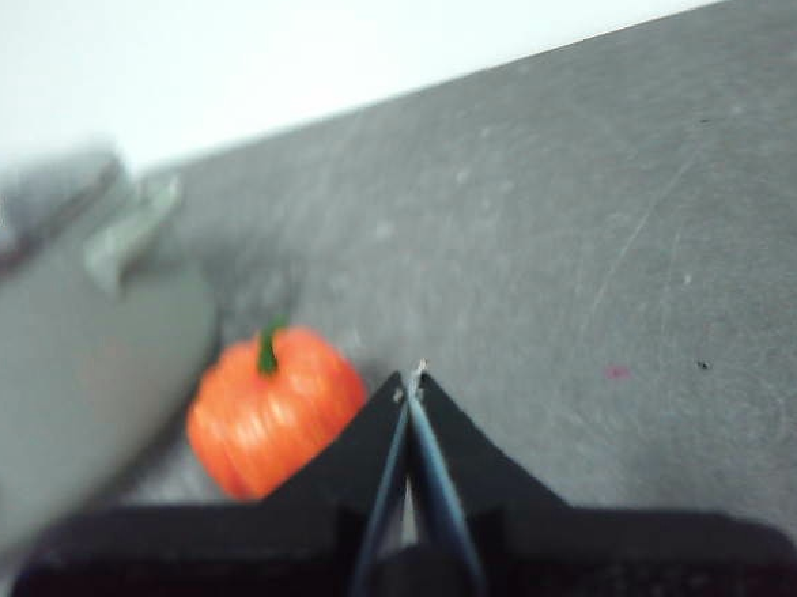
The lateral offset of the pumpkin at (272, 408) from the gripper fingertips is 6.1 cm left.
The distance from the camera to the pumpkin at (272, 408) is 27.6 cm.
